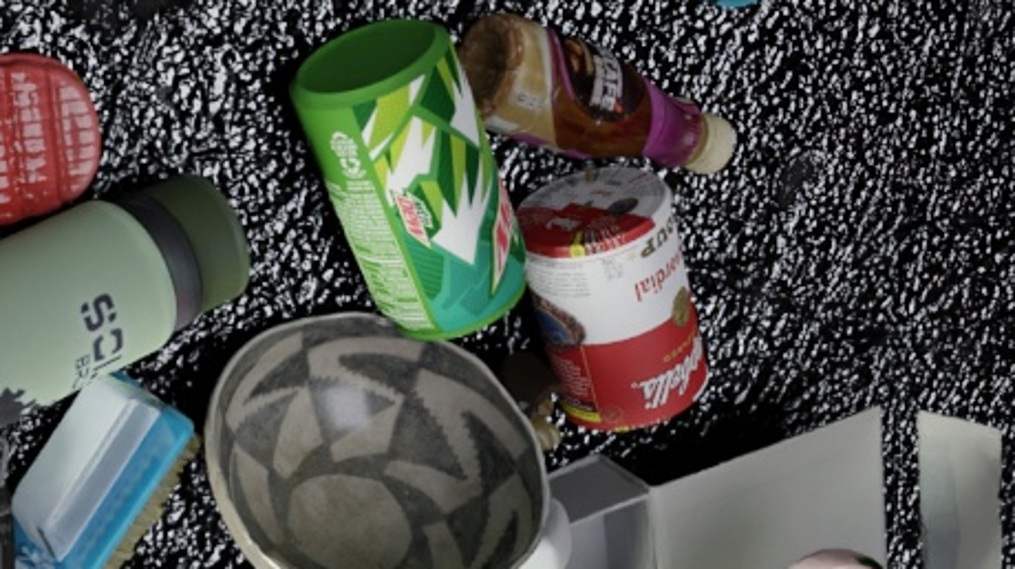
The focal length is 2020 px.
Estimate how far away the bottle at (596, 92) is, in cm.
106.4
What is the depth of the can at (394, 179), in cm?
100.6
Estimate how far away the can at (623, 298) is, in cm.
109.7
